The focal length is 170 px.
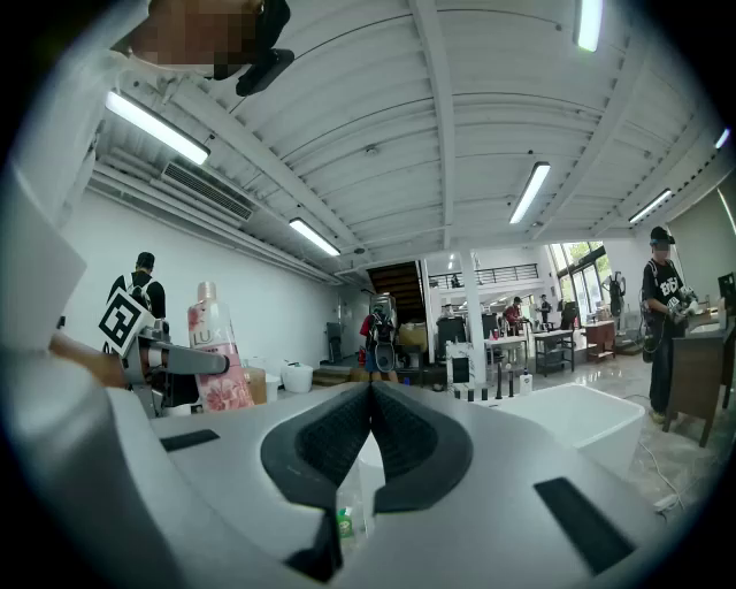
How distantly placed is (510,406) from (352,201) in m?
2.775

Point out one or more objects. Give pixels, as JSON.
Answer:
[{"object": "bathtub", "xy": [580, 423]}, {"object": "bottle", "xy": [214, 326]}]

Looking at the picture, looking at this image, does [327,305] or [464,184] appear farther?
[327,305]

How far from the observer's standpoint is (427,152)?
1.521 metres

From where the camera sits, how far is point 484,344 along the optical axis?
288.1cm

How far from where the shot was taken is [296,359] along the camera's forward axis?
11.446 ft

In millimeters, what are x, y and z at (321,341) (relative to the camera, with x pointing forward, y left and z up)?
(4382, 1313, -1249)

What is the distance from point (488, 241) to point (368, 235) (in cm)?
251.7

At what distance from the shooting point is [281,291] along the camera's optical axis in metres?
3.380

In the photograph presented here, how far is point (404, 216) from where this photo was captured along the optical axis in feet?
8.815

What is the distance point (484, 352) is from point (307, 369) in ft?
10.863

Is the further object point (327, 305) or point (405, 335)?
point (327, 305)

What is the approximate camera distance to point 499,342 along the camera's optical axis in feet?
8.546

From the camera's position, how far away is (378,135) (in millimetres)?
1332

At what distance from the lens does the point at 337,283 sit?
4.759 meters

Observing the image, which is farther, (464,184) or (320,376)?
(320,376)

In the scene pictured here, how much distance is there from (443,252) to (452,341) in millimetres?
1856

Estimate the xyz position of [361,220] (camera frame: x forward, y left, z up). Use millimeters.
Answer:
(2740, 160, 1216)
